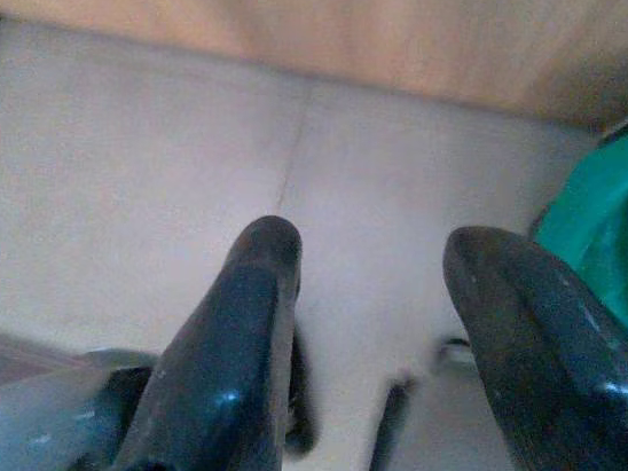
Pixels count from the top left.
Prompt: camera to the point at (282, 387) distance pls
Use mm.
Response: about 69 mm

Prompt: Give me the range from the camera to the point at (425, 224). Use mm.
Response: about 619 mm

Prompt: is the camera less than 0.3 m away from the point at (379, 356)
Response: nope

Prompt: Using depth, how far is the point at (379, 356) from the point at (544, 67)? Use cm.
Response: about 39.0 cm

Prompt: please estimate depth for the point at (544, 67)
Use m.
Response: about 0.450 m

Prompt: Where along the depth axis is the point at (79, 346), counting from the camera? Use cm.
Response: about 66.8 cm

